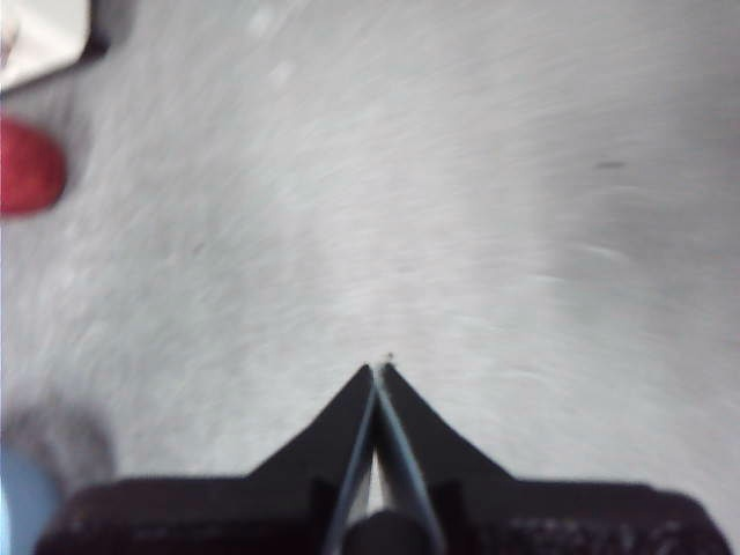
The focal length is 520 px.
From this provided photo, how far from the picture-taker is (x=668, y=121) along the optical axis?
25.2cm

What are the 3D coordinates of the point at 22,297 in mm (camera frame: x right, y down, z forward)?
(-265, 16, 390)

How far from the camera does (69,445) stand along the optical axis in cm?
34.8

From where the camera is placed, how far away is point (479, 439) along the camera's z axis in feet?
0.845

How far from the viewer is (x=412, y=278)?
0.935 ft

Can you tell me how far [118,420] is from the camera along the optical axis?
338 mm

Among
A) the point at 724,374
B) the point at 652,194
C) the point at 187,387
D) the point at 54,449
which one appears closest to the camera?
the point at 724,374

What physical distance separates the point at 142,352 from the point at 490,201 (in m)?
0.239

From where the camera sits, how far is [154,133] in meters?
0.372

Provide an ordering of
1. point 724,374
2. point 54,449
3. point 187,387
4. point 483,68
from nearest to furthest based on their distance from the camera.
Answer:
point 724,374, point 483,68, point 187,387, point 54,449

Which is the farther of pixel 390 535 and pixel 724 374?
pixel 724 374

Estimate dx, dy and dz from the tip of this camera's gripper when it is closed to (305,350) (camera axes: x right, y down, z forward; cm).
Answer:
(-4.2, 1.7, 16.6)

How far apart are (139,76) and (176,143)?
0.071 m

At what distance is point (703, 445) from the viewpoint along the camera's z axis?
0.738 ft

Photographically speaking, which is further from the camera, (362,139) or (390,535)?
(362,139)

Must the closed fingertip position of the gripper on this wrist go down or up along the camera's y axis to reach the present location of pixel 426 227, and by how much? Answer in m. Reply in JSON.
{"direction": "up", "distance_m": 0.053}

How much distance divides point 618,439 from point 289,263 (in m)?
0.197

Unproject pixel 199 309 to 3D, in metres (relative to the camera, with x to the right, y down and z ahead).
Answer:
(-0.114, 0.021, 0.331)

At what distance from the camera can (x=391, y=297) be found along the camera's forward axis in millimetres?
287

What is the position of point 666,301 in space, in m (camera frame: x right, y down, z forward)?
(0.131, 0.012, 0.239)

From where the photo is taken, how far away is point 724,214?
0.778 ft

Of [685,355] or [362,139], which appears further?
[362,139]

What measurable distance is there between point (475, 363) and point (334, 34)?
8.79 inches

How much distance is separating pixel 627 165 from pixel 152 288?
0.963 feet

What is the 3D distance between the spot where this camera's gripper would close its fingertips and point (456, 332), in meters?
0.143

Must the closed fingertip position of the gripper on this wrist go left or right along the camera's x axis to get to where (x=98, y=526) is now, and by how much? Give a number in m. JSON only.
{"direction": "left", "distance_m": 0.028}

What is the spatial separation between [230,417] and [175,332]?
6.9cm
